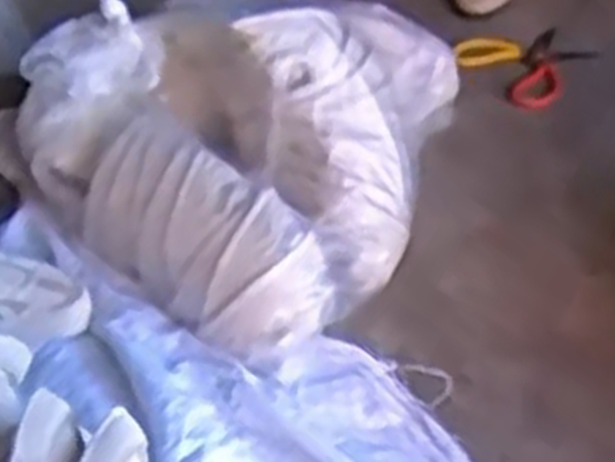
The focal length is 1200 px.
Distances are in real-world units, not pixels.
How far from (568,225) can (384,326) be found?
0.28 meters

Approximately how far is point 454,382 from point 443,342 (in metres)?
0.05

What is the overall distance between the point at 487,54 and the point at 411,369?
0.52 meters

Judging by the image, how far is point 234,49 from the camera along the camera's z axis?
1155 mm

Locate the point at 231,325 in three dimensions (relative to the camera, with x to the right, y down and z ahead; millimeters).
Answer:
(-70, 87, 1104)

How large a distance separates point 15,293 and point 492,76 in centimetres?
65.3

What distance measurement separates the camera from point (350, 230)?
1135 millimetres

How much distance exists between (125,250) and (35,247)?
4.53 inches

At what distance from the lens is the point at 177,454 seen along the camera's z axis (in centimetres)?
101.7

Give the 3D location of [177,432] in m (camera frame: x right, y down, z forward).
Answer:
(-0.112, 0.175, 1.029)

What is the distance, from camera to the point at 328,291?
3.644 feet

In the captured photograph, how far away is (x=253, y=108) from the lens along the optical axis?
3.885 feet

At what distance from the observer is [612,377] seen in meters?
1.18

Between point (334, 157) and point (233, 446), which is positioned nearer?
point (233, 446)

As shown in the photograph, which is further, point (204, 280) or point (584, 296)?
point (584, 296)

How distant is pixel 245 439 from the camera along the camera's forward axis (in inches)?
42.37

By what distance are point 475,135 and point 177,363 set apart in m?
0.47

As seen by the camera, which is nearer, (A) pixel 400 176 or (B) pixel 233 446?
(B) pixel 233 446

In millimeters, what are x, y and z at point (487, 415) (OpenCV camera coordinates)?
(169, 173, 1122)

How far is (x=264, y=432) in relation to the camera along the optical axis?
108.5 cm

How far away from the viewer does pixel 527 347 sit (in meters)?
1.19
